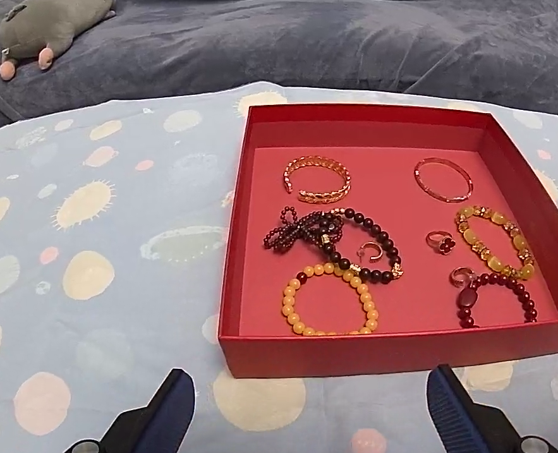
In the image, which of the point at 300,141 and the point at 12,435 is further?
the point at 300,141

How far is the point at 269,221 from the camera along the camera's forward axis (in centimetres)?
30.7

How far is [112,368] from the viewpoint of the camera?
224mm

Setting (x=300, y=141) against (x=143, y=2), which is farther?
(x=143, y=2)

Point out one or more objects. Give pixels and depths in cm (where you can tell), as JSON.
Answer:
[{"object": "blue spotted cloth", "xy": [55, 299], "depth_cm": 26.4}, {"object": "little gold ring", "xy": [374, 251]}, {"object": "gold chain-link cuff", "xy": [317, 180]}, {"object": "orange-yellow round-bead bracelet", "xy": [331, 299]}, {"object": "shallow red cardboard box", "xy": [409, 356], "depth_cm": 19.5}]

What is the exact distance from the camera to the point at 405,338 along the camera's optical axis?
0.592 feet

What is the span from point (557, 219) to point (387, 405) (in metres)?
0.188

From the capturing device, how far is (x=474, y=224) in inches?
11.67

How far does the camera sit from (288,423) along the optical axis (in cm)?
19.6

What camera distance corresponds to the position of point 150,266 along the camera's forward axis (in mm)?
282

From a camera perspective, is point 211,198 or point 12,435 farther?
point 211,198

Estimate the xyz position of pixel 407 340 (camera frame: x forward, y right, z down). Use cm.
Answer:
(18.2, 6.5, 5.7)

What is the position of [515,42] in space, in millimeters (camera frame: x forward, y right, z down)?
(810, 607, -508)

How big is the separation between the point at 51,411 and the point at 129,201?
19.6 centimetres

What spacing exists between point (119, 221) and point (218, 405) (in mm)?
188

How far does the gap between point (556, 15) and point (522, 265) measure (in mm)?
1153

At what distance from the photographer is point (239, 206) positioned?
0.869ft

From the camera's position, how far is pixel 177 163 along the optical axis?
14.76 inches
